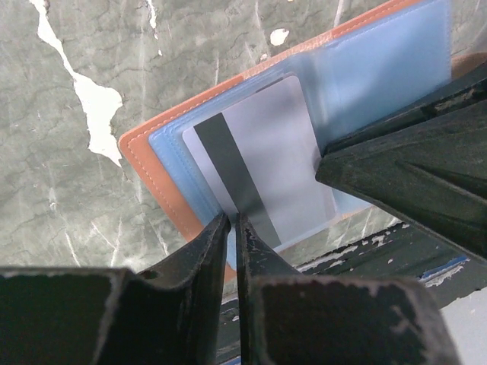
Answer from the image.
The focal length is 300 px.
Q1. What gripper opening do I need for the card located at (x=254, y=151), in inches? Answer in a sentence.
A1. It measures about 2.2 inches.

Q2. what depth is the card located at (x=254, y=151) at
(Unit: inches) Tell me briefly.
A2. Roughly 5.3 inches from the viewpoint.

